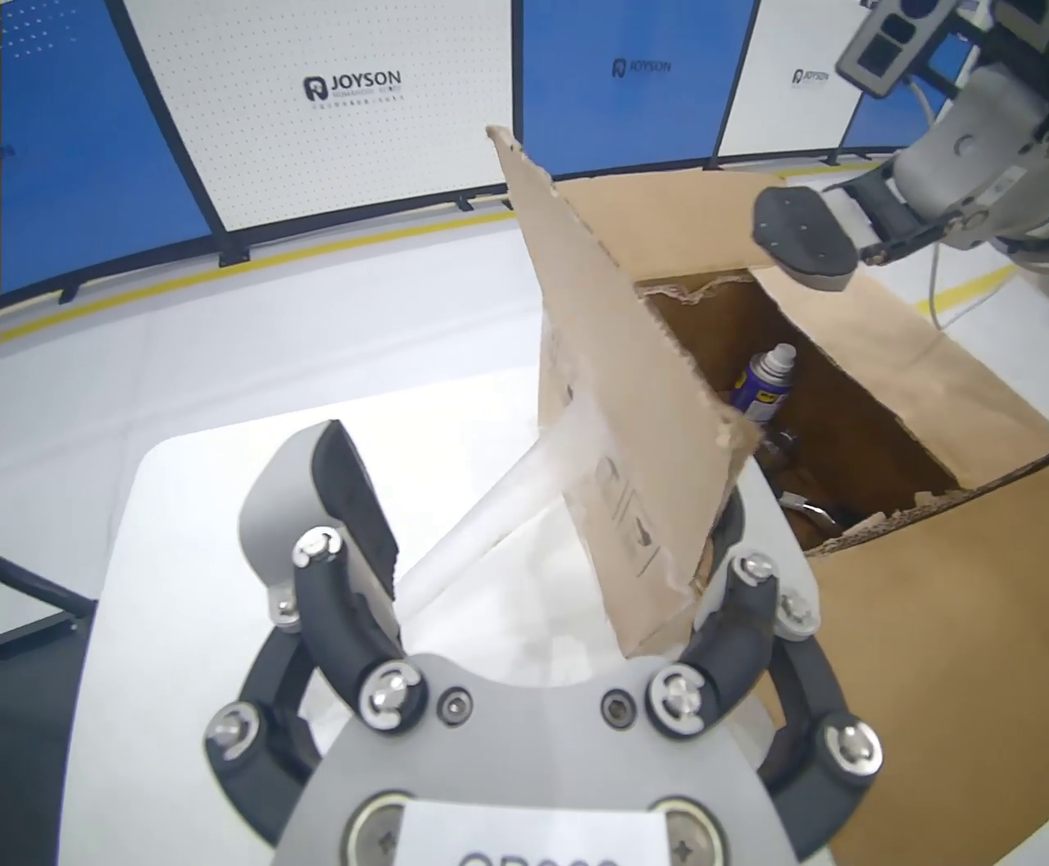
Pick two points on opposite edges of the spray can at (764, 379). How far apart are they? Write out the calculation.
Physical size ~ 4.1 cm
Endpoints: (746, 368), (788, 393)
Size in pixels = sqrt((788 - 746)**2 + (393 - 368)**2) = 49 px
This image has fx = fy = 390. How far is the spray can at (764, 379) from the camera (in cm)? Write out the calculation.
Depth = focal length * physical size / size in pixels = 390 * 4.1 / 49 = 32.6 cm
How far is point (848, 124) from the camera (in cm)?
266.6
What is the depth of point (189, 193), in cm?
155.7
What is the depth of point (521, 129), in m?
1.947
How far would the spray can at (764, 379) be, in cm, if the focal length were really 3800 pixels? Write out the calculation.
Depth = focal length * physical size / size in pixels = 3800 * 4.1 / 49 = 318.0 cm
